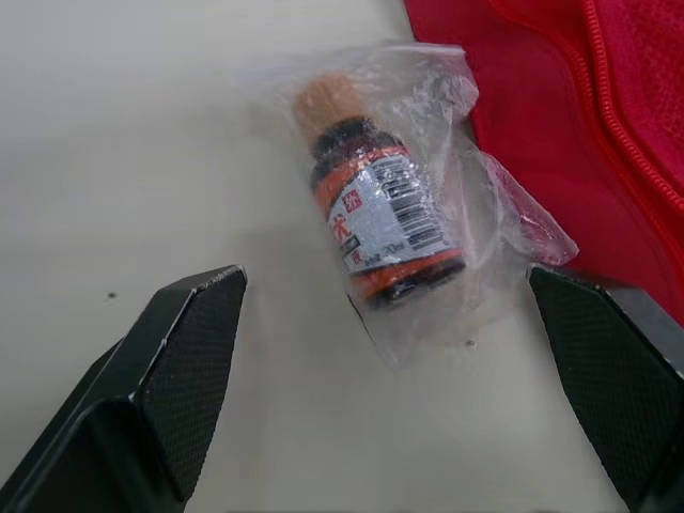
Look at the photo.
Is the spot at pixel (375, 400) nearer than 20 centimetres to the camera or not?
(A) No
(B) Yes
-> B
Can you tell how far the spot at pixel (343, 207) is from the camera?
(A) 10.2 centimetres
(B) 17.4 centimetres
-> A
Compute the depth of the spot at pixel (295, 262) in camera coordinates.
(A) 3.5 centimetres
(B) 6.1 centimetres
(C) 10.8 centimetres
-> C
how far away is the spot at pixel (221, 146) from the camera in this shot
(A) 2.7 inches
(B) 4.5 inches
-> B
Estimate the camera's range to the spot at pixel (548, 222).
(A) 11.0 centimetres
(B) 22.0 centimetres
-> A
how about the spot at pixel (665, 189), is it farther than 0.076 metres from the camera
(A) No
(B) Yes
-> B
